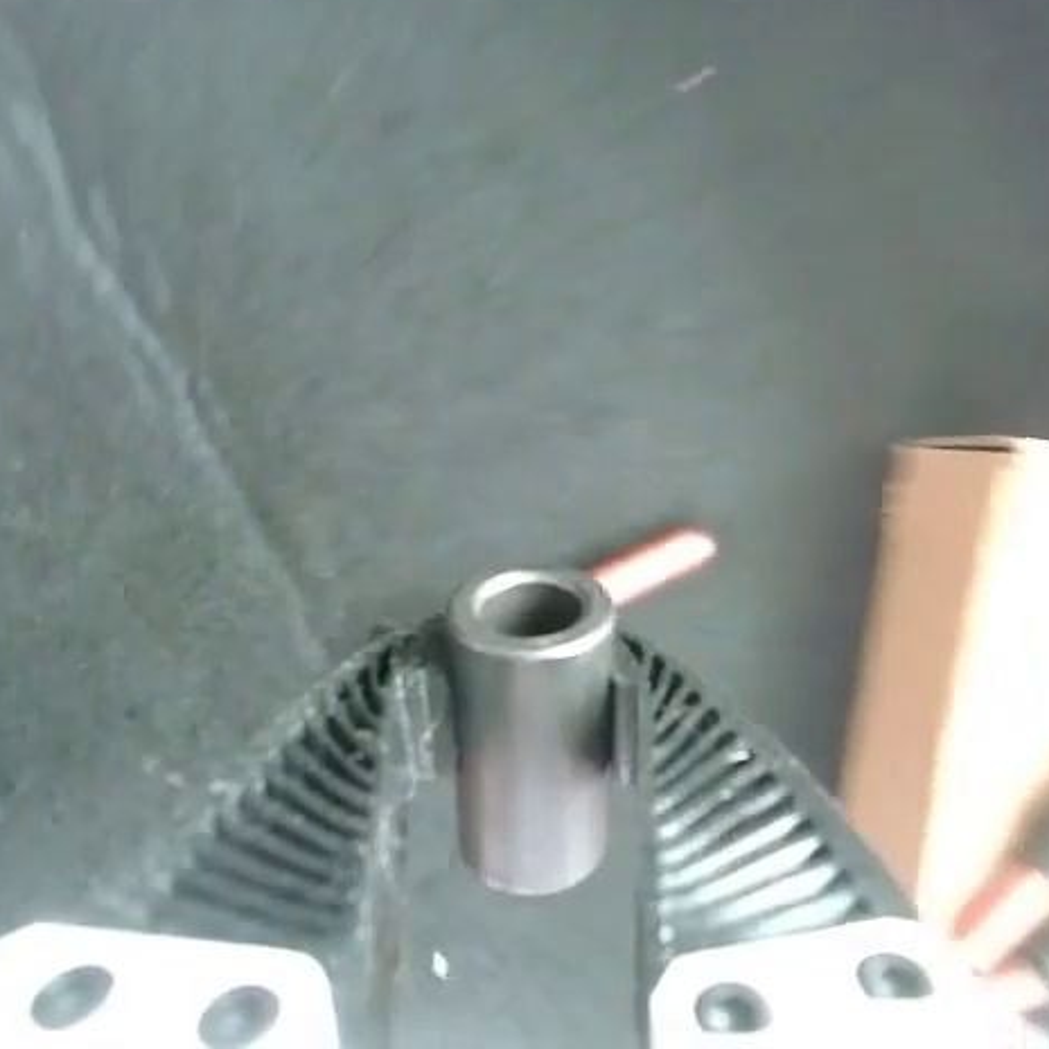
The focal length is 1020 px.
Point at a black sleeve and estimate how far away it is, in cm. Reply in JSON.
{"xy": [531, 745], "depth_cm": 12.0}
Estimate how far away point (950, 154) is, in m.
0.264
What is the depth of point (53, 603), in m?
0.208
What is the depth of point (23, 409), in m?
0.205
